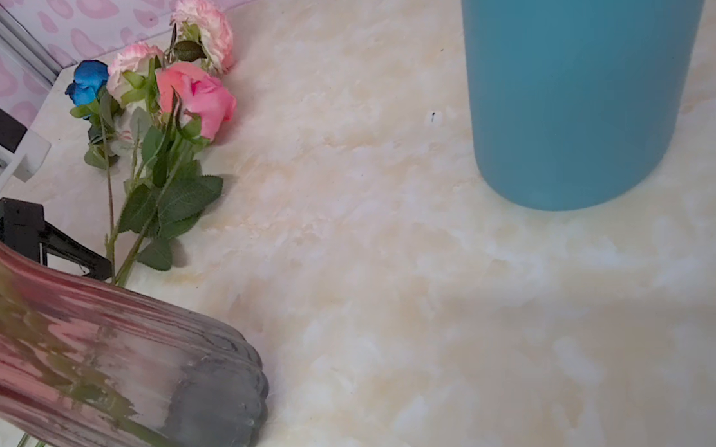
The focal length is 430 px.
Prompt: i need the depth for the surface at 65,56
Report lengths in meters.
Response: 0.72 m

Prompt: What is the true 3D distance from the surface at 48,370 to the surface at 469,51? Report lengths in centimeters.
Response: 23 cm

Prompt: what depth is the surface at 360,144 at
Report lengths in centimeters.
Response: 36 cm

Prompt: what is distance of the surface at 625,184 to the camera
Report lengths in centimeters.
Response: 26 cm

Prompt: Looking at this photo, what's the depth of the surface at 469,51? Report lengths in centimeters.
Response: 23 cm

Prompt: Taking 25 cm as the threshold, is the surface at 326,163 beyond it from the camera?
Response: yes

